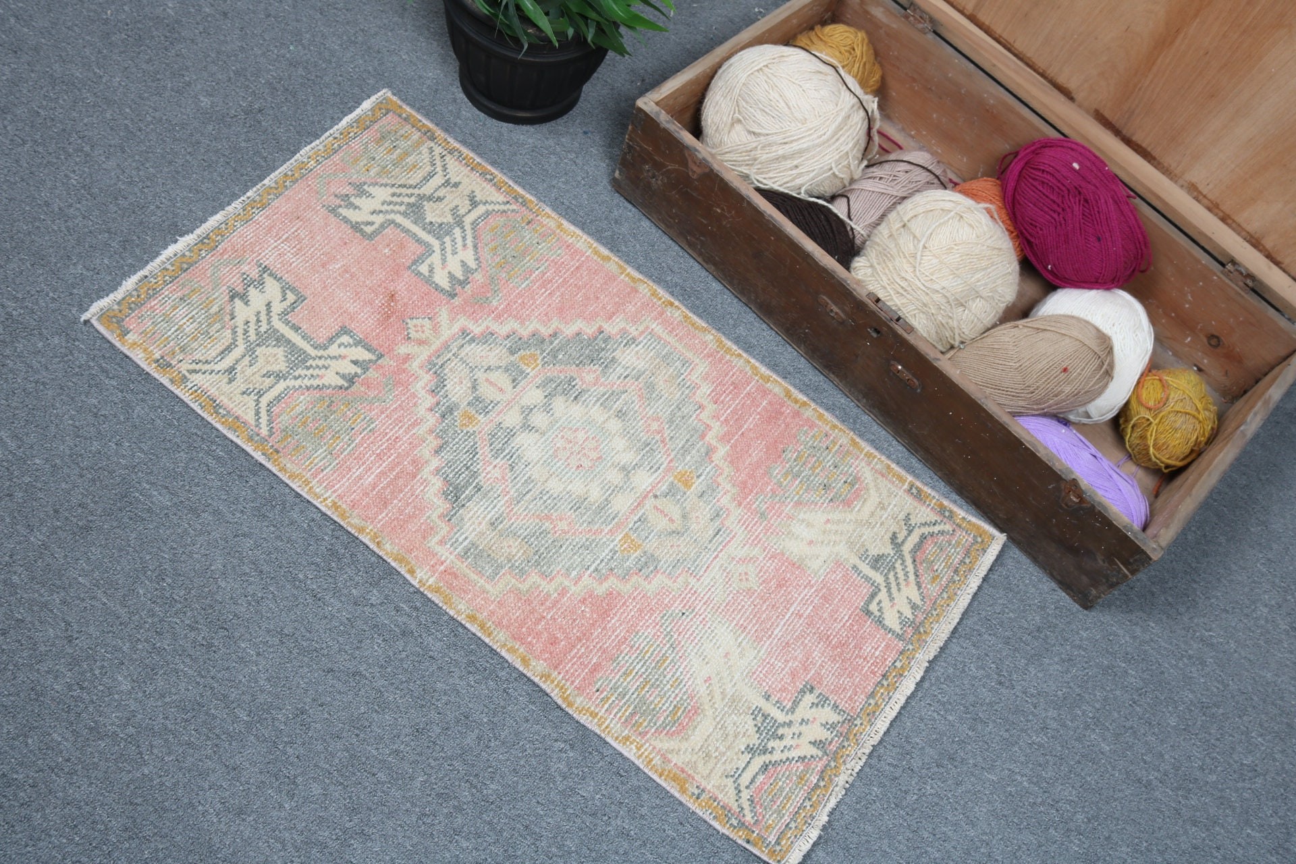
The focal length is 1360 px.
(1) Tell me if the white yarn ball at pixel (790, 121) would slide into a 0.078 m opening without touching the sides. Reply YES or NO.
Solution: NO
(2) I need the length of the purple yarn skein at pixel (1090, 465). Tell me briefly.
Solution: Roughly 0.15 m at its longest.
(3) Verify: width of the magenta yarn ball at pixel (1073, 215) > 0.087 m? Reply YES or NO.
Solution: YES
